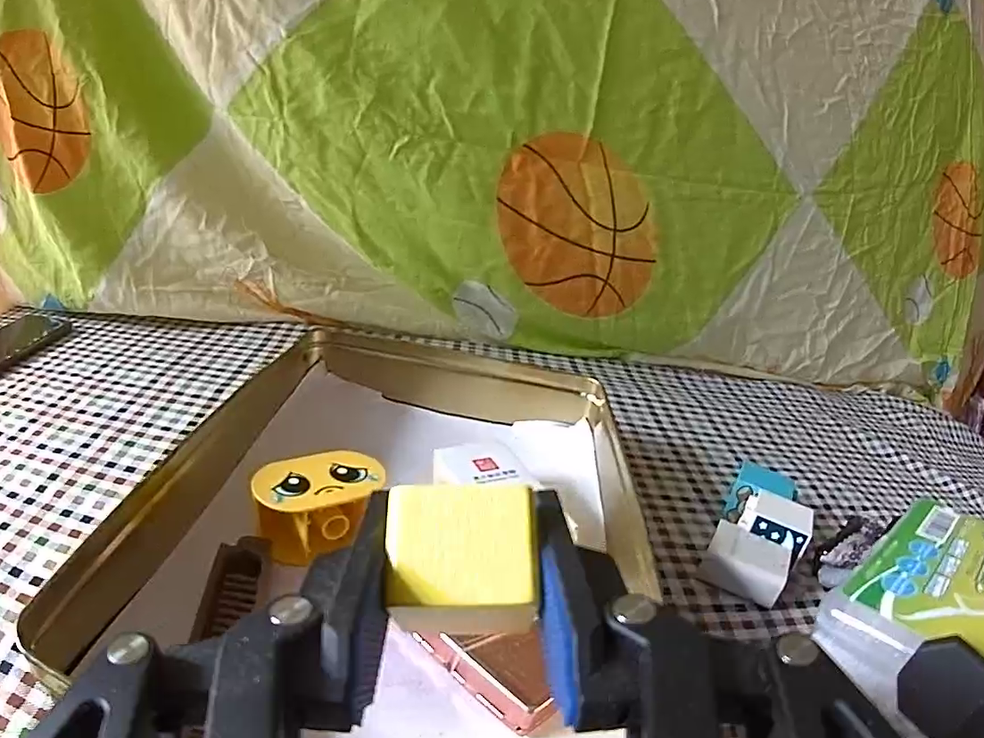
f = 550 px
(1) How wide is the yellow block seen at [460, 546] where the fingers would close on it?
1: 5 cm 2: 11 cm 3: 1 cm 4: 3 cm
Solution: 4: 3 cm
